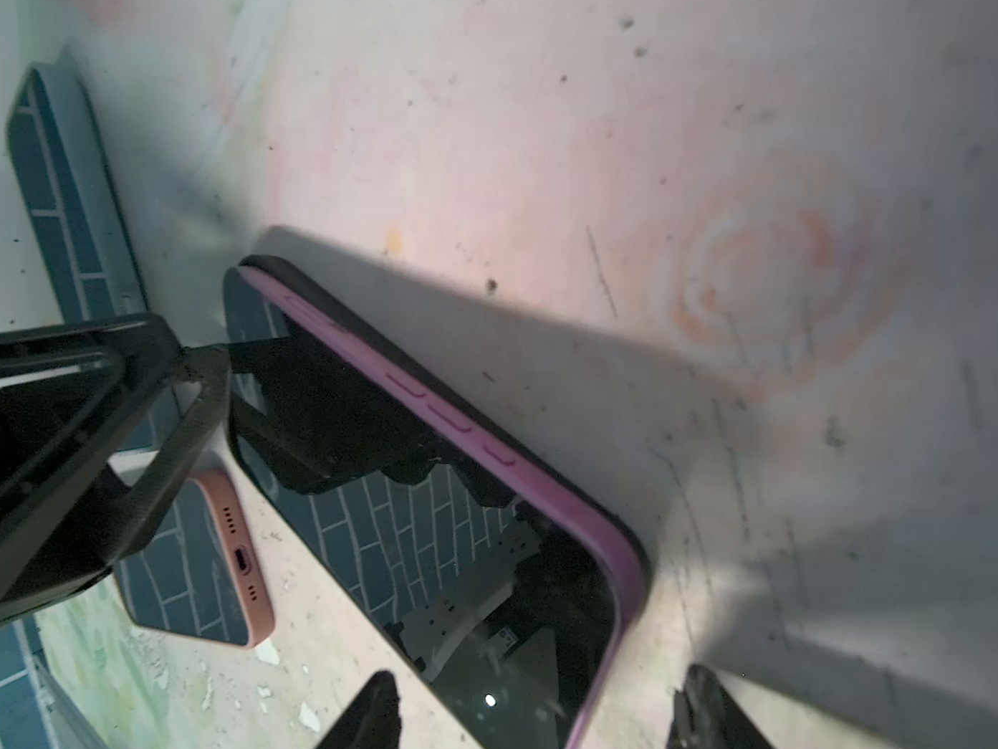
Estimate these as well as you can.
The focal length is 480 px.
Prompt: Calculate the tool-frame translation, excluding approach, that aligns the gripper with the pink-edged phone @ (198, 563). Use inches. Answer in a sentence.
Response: Move 5.7 in left and 2.5 in down.

